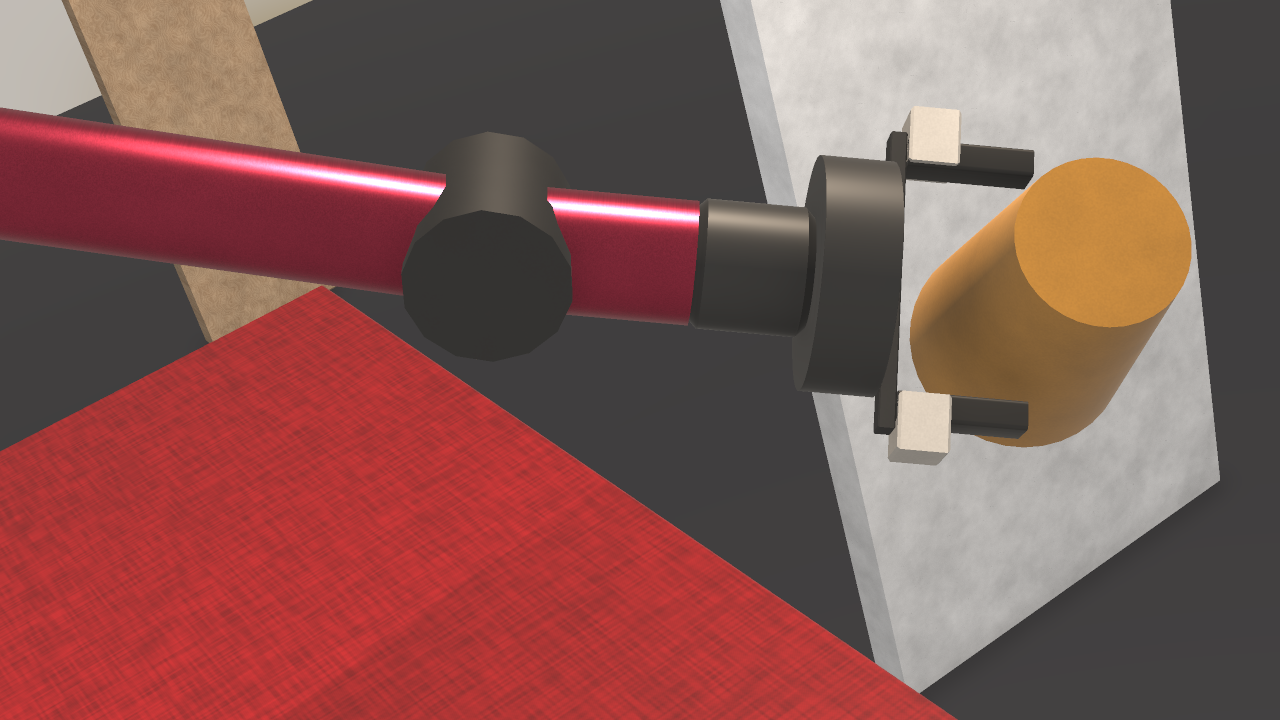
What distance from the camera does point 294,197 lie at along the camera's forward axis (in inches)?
24.45

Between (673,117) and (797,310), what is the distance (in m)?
3.303

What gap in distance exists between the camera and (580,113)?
403.8 cm

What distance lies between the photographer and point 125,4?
3.219 m

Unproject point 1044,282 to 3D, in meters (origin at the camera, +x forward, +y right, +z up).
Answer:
(0.598, 0.128, 0.024)

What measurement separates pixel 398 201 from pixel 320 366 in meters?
0.860

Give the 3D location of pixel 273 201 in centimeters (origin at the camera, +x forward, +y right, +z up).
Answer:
(61.9, -12.0, 5.2)

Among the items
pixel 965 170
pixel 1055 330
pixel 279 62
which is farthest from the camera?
pixel 279 62

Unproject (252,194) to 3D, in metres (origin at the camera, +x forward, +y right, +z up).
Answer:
(0.619, -0.126, 0.054)

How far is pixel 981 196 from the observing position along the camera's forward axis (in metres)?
2.083

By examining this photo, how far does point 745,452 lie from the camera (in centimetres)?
282.2

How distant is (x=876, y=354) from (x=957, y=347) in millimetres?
52

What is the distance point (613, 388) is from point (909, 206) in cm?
111.0

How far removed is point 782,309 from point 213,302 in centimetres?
296.8

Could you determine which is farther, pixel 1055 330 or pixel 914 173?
pixel 914 173

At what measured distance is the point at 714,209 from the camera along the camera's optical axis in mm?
641

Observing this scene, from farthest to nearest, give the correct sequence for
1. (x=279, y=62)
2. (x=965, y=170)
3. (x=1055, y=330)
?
(x=279, y=62) → (x=965, y=170) → (x=1055, y=330)

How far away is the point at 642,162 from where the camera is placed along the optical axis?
375.8 centimetres

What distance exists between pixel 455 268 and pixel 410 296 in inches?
0.73

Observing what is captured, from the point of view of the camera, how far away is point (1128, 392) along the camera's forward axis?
233.2cm

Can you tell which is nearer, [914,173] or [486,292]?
[486,292]

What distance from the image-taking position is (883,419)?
0.637 m
